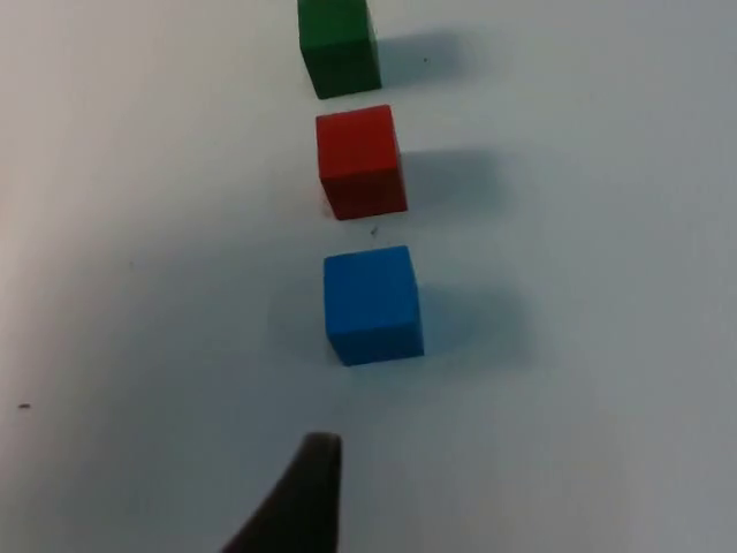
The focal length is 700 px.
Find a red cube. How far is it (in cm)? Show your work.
Position in the image: (359, 164)
Edge pixels: (351, 112), (367, 216)
Size in the image = √((367 − 351)² + (216 − 112)²) = 105 px
True size ≈ 6.5 cm
Distance = focal length × true size ÷ size in the image = 700 × 6.5 ÷ 105 = 43.3 cm
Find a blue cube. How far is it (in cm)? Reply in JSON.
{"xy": [372, 302], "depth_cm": 37.5}
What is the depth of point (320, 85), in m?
0.491
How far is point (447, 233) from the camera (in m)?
0.444
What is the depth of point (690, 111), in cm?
45.2
